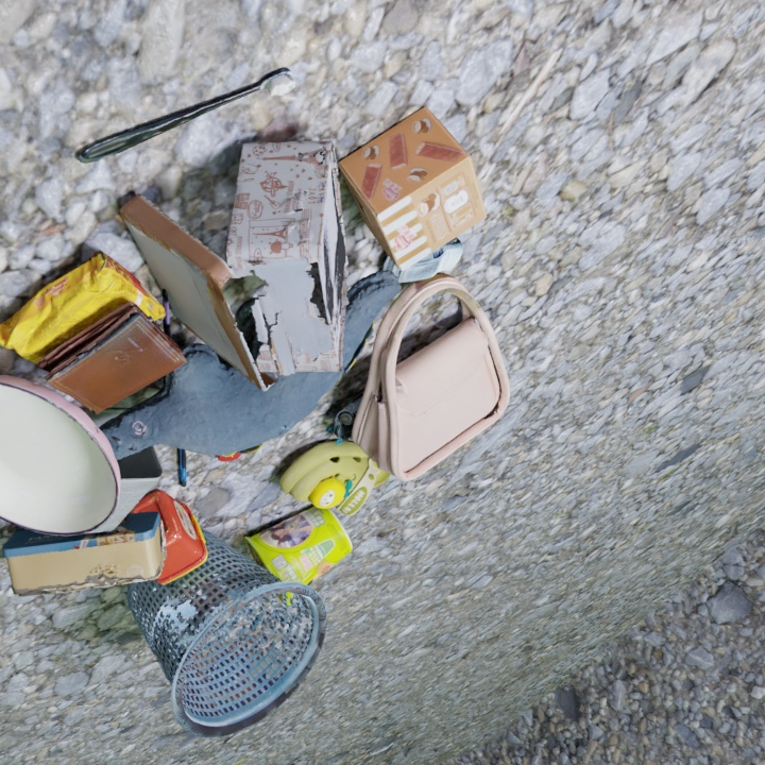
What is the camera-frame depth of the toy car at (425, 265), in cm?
100.7
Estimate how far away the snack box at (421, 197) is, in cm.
87.9
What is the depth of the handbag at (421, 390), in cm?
111.4
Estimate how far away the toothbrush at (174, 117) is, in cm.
75.5
